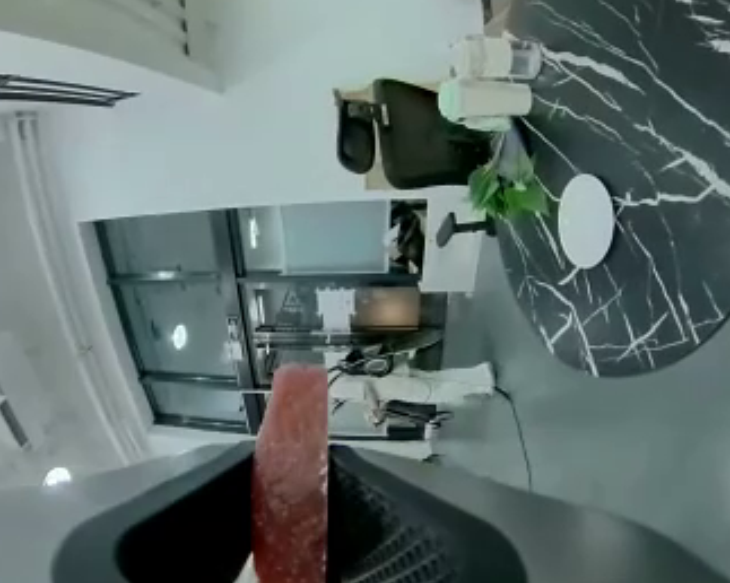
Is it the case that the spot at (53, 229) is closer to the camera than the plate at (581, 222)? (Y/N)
N
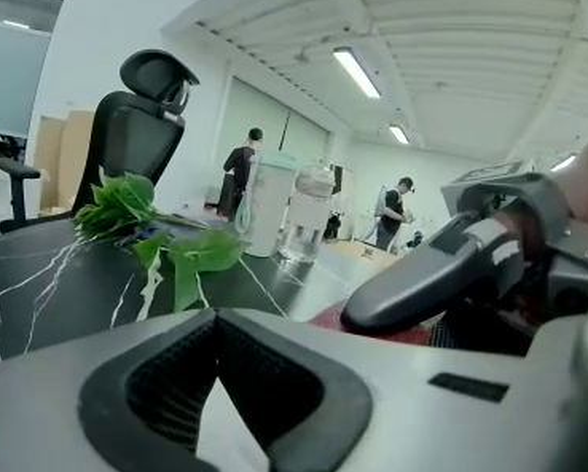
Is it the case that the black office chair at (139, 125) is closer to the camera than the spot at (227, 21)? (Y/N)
Y
